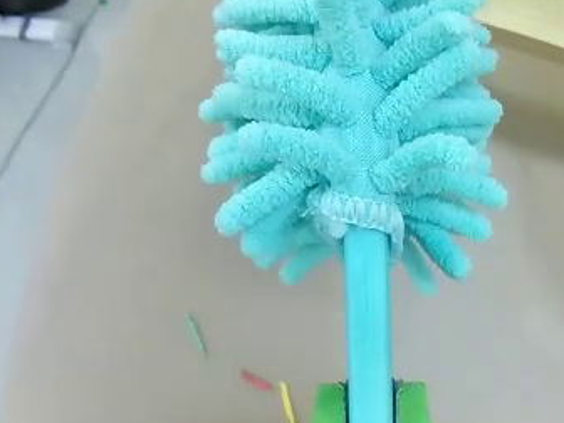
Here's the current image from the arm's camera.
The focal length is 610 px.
### how far is it the teal duster at 355,89 to the spot at pixel 93,106
Measure in mm. Tell me briefly.
Roughly 351mm.

### From where this photo was taken, how far away is the teal duster at 355,89 (mm)? Tell me briefly.
About 133mm.

### How far is the spot at pixel 19,234 from where the picture was taken (mm)? Tell me briefly.
Approximately 1196mm.

